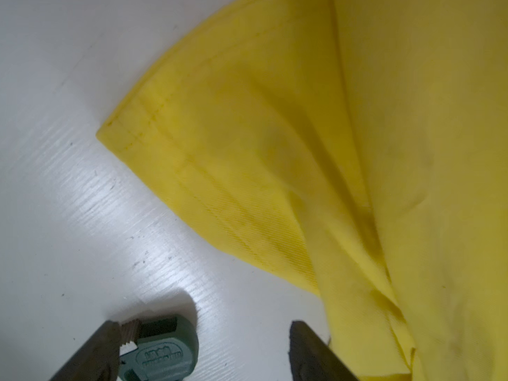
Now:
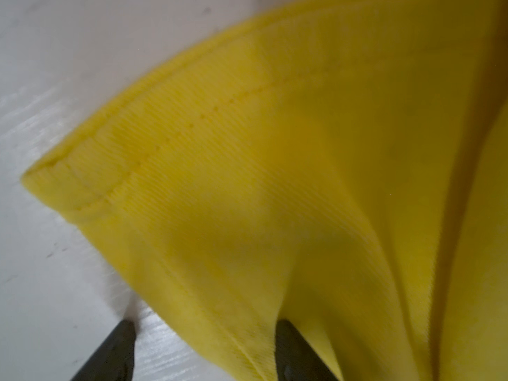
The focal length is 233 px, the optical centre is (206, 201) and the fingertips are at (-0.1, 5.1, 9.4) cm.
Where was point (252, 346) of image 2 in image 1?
[244, 232]
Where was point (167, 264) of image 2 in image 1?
[179, 178]
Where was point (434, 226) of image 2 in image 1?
[345, 122]
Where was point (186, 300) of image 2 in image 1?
[196, 204]
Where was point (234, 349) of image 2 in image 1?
[233, 236]
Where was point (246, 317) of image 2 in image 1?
[236, 211]
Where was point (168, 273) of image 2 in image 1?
[181, 184]
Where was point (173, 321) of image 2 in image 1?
[190, 221]
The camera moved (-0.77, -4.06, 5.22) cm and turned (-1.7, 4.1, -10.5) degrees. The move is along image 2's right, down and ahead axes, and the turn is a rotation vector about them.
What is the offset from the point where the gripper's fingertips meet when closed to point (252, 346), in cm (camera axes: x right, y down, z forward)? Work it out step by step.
Same point in image 1: (244, 232)
Lens distortion: small
Without the rotation = (244, 232) rotated by (1.7, -4.1, 10.5) degrees = (221, 230)
Shift in y = 230 - 346 = -116 px
Pixels from centre = 230 - 201 = 29 px
Depth = (focal length × move down - pixels from centre × move ahead) / shift = (233 × (-4.06) - 29 × 5.22) / (-116) = (-945.98 - 151.38) / (-116) = -1097.36 / (-116) = 9.5 cm
Right of the camera ≈ 1.9 cm
Down from the camera ≈ 5.5 cm
Offset = (right, down, depth) - fingertips = (1.9, 5.5, 9.5) - (-0.1, 5.1, 9.4) = (2.0, 0.4, 0.1) cm
Between the fingers? yes
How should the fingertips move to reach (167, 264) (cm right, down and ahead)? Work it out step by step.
Same point in image 1: (179, 178)
Lens distortion: small
Without the rotation = (179, 178) rotated by (1.7, -4.1, 10.5) degrees = (167, 165)
Shift in y = 165 - 264 = -99 px
Pixels from centre = 165 - 201 = -36 px
Depth = (focal length × move down - pixels from centre × move ahead) / shift = (233 × (-4.06) - (-36) × 5.22) / (-99) = (-945.98 - (-187.92)) / (-99) = -758.06 / (-99) = 7.7 cm
Right of the camera ≈ -1.3 cm
Down from the camera ≈ 1.9 cm
Offset = (right, down, depth) - fingertips = (-1.3, 1.9, 7.7) - (-0.1, 5.1, 9.4) = (-1.2, -3.2, -1.7) cm
Between the fingers? no
